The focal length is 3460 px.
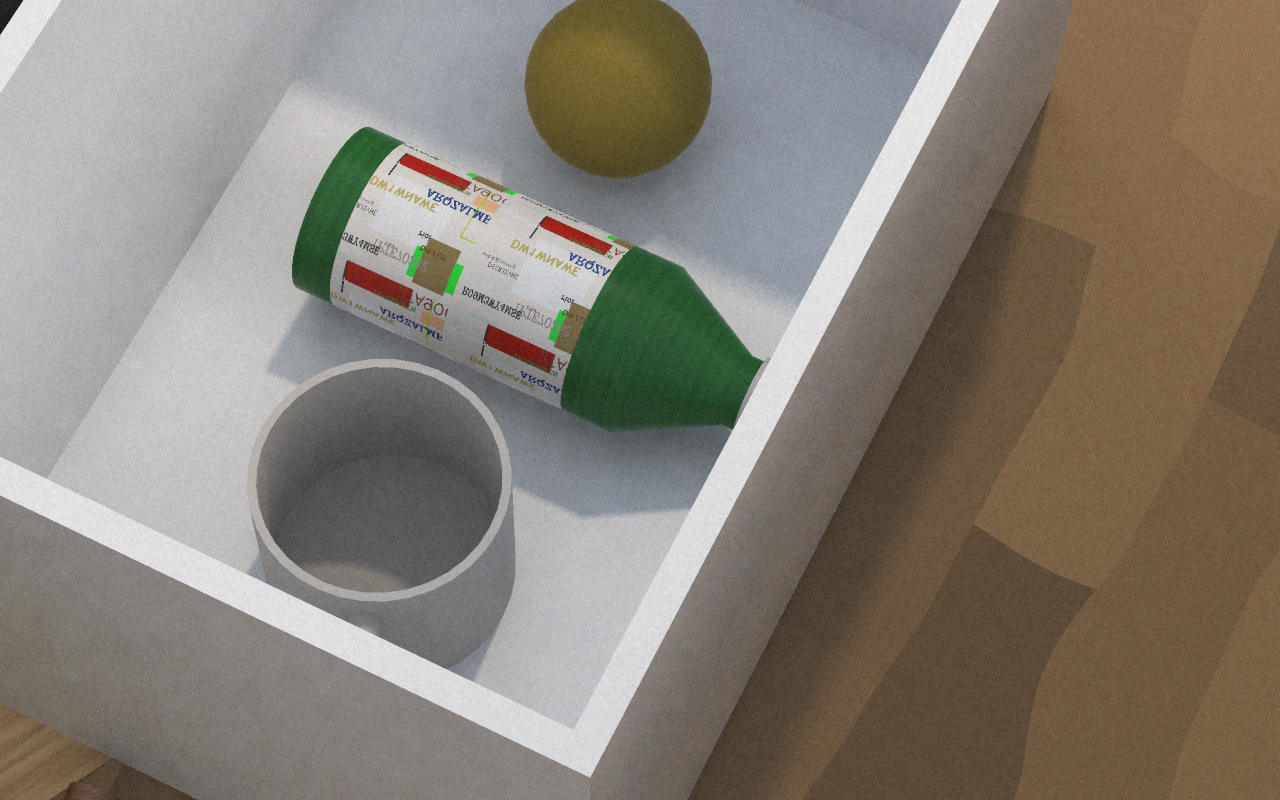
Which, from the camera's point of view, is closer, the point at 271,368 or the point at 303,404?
the point at 303,404

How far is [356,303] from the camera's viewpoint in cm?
119.3

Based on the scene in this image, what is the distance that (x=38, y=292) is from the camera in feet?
3.66

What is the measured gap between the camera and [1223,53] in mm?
1285

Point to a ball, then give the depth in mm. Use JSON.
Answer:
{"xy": [618, 86], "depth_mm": 1199}

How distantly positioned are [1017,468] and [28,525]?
38.7 centimetres

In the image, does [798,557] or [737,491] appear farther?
[798,557]

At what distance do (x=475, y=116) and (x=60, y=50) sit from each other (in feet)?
0.81

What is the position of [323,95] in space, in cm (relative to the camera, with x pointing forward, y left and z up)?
(126.7, 11.6, 11.2)

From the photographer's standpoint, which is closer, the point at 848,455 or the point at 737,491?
the point at 737,491

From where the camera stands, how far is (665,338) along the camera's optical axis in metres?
1.16

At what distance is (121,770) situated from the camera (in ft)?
3.81

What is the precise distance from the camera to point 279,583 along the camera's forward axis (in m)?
1.13

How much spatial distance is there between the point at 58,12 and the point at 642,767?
28.4cm

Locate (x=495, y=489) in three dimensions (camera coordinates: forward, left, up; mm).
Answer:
(1172, 49, -30)

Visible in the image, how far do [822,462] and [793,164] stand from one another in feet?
0.59

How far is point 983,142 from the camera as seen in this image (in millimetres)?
1150

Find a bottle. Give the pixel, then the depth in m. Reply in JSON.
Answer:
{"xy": [519, 291], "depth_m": 1.168}

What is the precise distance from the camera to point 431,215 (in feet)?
3.86
